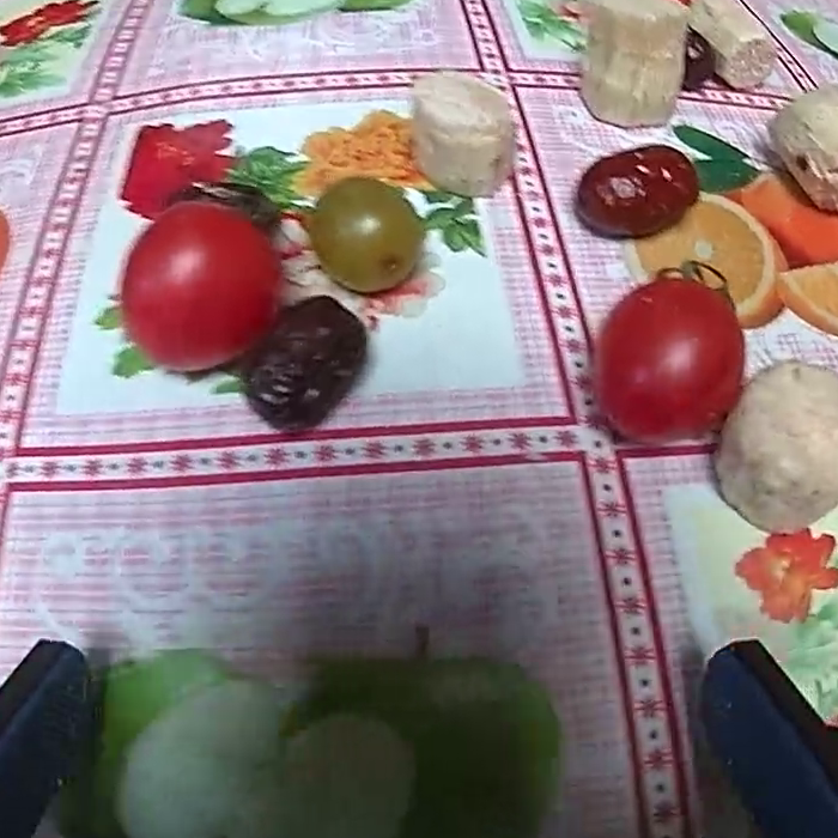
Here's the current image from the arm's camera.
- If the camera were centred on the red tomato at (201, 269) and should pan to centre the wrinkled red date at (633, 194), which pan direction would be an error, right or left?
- left
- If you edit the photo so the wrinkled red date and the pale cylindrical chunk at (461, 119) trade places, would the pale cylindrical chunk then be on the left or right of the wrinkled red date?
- right
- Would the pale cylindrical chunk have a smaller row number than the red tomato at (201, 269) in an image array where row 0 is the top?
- yes
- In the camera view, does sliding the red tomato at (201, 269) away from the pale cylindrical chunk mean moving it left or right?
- left
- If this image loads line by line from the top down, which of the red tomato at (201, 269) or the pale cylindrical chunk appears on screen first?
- the pale cylindrical chunk
